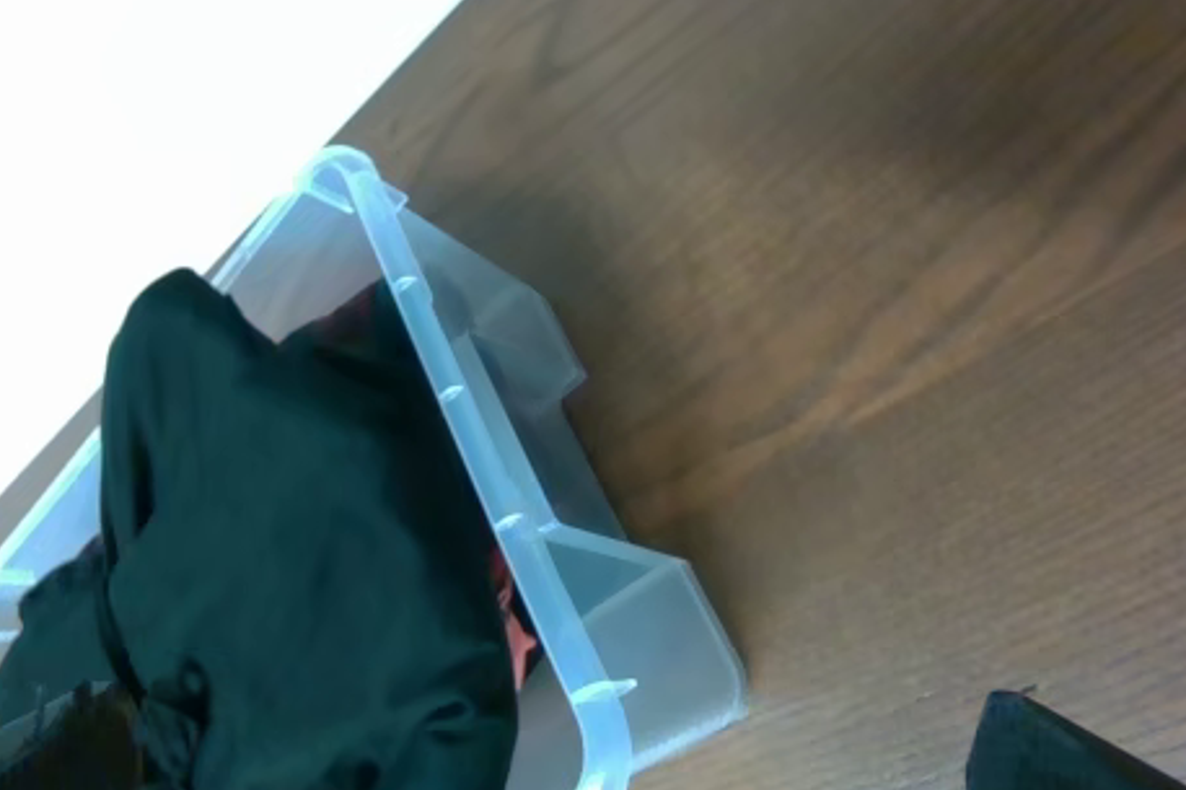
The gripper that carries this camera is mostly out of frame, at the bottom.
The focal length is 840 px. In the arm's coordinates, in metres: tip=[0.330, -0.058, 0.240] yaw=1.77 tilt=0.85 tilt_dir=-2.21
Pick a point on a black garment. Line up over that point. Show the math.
Black garment: pixel (278, 589)
Spot straight below the gripper: (992, 642)
Error right in the image ≈ -0.198 m
Error up in the image ≈ 0.016 m
Image right, in the arm's axes = (cos(yaw), sin(yaw)) = (cos(1.77), sin(1.77)) = (-0.198, 0.980)
Image up, in the arm's axes = (-sin(yaw), cos(yaw)) = (-0.980, -0.198)
Move = error right × image right + error up × image up = -0.198 × (-0.198, 0.980) + 0.016 × (-0.980, -0.198) = (0.024, -0.197) m
Target = tip + move = (0.330, -0.058) + (0.024, -0.197) = (0.354, -0.255) m
Length of the move = √(0.024² + (-0.197)²) = 0.198 m
Lined up before the move (within 0.02 m)? 0.198 ≥ 0.02, so no
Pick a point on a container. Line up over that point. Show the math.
Container: pixel (312, 239)
Spot straight below the gripper: (992, 642)
Error right in the image ≈ -0.216 m
Error up in the image ≈ 0.157 m
Image right, in the arm's axes = (cos(yaw), sin(yaw)) = (cos(1.77), sin(1.77)) = (-0.198, 0.980)
Image up, in the arm's axes = (-sin(yaw), cos(yaw)) = (-0.980, -0.198)
Move = error right × image right + error up × image up = -0.216 × (-0.198, 0.980) + 0.157 × (-0.980, -0.198) = (-0.111, -0.243) m
Target = tip + move = (0.330, -0.058) + (-0.111, -0.243) = (0.219, -0.301) m
Length of the move = √((-0.111)² + (-0.243)²) = 0.267 m
Lined up before the move (within 0.02 m)? 0.267 ≥ 0.02, so no
